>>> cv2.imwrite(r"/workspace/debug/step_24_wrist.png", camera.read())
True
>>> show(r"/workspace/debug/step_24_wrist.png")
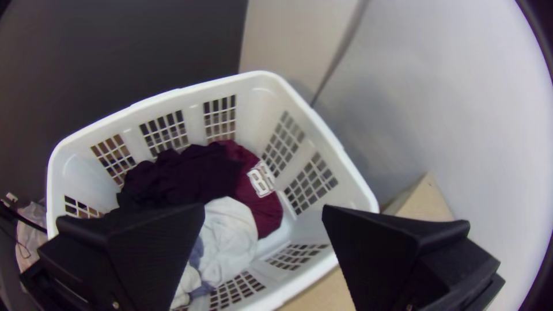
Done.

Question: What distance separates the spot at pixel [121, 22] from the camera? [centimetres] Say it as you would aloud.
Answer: fifty centimetres

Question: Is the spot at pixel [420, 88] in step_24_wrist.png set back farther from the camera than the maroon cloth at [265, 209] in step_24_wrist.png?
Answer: no

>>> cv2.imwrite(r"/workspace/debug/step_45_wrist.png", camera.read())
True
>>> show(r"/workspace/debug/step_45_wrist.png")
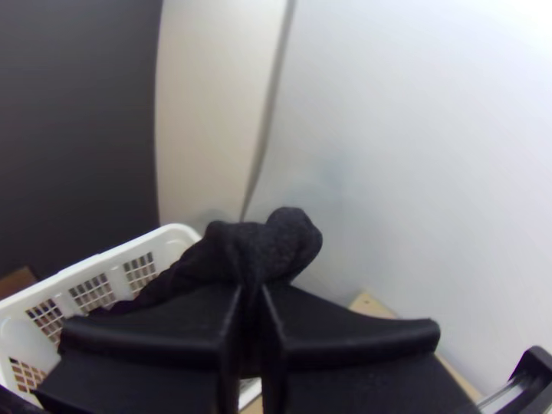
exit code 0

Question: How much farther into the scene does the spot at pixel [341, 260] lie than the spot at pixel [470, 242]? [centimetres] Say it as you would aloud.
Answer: twenty-two centimetres

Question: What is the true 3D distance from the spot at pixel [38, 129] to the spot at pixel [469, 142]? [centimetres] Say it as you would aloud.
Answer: one hundred eighteen centimetres

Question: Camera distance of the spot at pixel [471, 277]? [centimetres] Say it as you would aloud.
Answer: forty-one centimetres

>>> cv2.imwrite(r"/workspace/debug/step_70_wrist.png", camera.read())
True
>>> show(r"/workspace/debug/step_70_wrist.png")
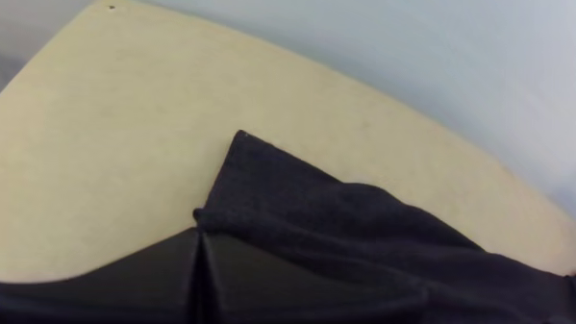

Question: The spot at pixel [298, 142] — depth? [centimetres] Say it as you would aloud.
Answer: twenty-seven centimetres

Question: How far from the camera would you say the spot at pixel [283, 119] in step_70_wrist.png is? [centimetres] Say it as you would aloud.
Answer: twenty-eight centimetres

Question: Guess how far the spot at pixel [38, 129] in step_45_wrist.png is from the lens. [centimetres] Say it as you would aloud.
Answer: sixty-one centimetres

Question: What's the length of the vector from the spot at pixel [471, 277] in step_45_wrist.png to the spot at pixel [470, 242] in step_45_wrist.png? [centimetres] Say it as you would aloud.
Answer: eight centimetres

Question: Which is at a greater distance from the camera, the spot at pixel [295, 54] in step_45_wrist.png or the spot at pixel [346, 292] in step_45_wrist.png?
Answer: the spot at pixel [346, 292] in step_45_wrist.png

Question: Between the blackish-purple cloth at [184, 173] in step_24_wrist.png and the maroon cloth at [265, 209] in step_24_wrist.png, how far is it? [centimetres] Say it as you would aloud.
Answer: twenty-three centimetres

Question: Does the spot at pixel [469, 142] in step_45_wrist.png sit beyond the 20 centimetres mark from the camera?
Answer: yes

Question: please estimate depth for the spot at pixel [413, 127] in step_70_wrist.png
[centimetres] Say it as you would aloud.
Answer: thirty-seven centimetres

